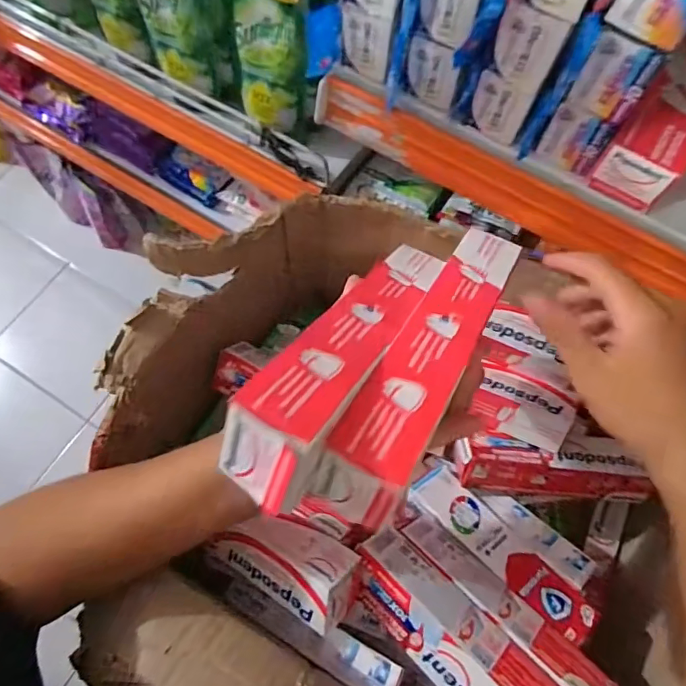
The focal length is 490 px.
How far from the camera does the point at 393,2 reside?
31.4 cm

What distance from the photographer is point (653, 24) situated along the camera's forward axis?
0.818 feet

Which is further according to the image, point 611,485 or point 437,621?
point 611,485

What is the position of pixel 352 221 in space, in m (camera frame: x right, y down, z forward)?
(0.008, -0.105, 0.433)

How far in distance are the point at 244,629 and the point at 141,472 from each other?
0.404 feet

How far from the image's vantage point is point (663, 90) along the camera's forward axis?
31.5cm

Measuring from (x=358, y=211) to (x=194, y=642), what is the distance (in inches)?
13.56

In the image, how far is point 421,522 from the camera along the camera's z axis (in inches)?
15.03

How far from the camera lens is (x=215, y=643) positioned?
0.990ft

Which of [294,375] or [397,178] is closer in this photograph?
[294,375]

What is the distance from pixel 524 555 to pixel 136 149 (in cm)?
74.2

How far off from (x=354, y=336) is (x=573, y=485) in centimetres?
28.3

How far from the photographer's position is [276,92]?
47.8 cm

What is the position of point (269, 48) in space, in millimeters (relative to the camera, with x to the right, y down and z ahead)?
(-65, -259, 446)

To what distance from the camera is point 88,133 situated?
77.9 cm

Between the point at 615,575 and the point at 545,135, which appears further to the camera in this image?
the point at 615,575

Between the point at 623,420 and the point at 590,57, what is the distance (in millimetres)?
201

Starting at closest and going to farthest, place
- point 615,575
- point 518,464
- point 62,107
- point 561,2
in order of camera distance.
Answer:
point 561,2, point 518,464, point 615,575, point 62,107

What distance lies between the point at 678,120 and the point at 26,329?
130.6 centimetres

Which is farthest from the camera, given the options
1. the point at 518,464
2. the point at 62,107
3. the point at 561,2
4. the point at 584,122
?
the point at 62,107

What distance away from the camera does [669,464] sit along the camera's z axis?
0.838ft

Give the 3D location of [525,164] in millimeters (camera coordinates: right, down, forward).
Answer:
(126, -123, 343)

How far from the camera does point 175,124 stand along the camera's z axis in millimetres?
566
